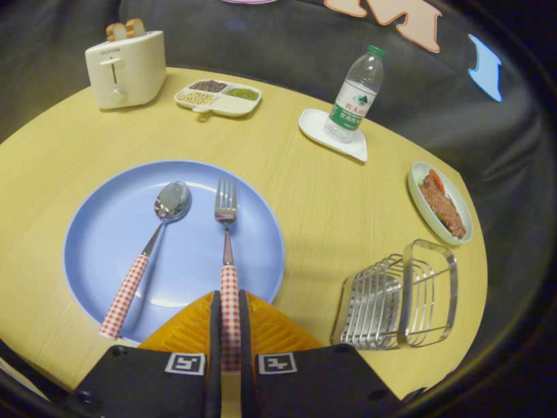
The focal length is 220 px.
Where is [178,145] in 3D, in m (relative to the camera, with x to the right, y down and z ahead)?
(-0.142, -0.108, 0.291)

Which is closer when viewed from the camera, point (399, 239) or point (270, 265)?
point (270, 265)

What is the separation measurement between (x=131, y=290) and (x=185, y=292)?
5.3 centimetres

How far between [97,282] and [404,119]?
78.6cm

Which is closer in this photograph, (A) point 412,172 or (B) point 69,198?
(B) point 69,198

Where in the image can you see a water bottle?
(358,95)

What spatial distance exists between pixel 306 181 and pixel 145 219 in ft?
0.713

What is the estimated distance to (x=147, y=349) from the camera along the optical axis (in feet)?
0.195

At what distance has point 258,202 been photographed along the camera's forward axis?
235mm

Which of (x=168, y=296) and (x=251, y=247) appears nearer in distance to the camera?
(x=168, y=296)

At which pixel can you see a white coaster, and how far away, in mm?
(331, 136), 404 mm

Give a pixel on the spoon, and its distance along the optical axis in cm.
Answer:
(153,238), 18.9 cm

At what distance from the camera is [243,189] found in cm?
24.1

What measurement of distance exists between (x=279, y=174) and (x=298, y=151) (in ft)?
0.249

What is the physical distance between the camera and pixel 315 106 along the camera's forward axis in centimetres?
48.4

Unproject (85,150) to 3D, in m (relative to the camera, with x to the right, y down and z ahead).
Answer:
(-0.292, -0.107, 0.238)

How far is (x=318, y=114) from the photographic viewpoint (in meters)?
0.446

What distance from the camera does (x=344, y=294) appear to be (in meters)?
0.223

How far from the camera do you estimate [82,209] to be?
159 mm

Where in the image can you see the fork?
(227, 245)

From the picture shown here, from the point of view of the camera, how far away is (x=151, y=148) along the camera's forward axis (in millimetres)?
275

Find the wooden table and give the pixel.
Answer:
(18, 198)

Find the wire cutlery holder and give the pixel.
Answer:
(400,297)
